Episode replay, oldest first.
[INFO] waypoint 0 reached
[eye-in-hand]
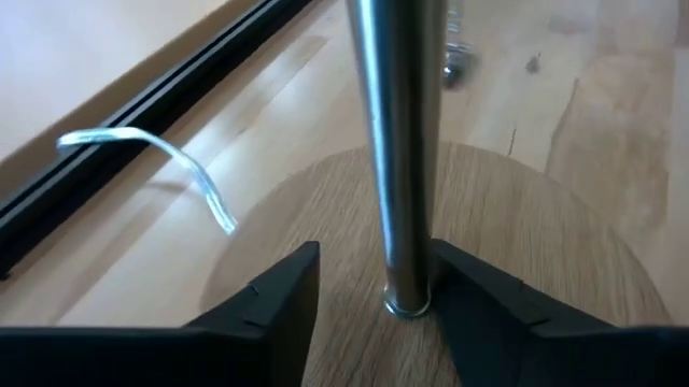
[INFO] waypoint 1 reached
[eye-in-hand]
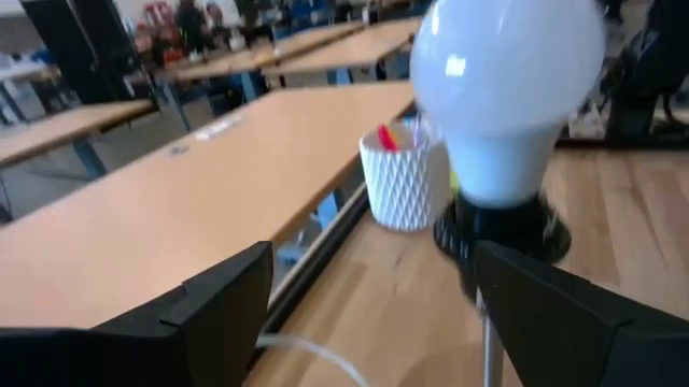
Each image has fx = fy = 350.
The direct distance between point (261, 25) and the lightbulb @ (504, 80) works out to 451.6 cm.
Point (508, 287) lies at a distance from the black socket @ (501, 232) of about 8.0 cm.
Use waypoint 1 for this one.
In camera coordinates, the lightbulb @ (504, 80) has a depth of 11.4 cm.
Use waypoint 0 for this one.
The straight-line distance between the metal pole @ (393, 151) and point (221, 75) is 22.6 cm.
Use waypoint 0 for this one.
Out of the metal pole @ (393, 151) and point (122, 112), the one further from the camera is point (122, 112).
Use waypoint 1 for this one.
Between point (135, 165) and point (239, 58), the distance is 221.8 cm.
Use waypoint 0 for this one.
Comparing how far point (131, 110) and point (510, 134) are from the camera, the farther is point (131, 110).
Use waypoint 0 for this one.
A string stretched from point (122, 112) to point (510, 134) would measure 23.3 cm.
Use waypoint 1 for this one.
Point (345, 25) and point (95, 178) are 262.3 cm apart.
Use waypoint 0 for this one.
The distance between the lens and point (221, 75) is 24.9 cm.
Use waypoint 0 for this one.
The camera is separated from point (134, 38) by 33.8 cm.
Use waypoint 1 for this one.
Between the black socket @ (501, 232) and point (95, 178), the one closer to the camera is the black socket @ (501, 232).
